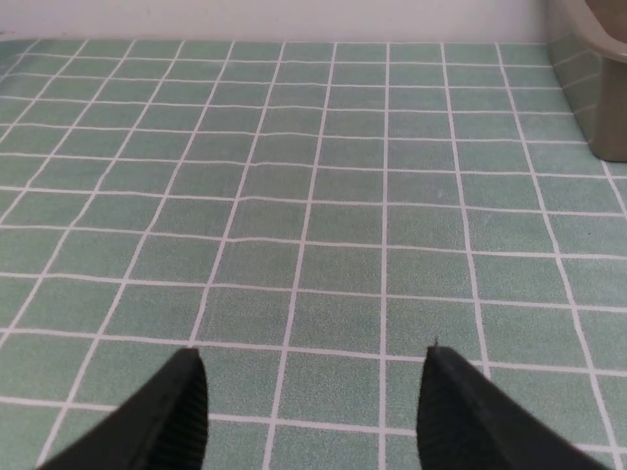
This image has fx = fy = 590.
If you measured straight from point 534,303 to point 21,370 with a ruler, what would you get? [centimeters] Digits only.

25.5

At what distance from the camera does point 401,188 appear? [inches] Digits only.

14.9

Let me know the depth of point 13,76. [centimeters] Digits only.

50.1

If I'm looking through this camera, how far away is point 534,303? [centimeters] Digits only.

30.6

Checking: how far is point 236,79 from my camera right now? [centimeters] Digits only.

49.2

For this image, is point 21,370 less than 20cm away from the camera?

No.

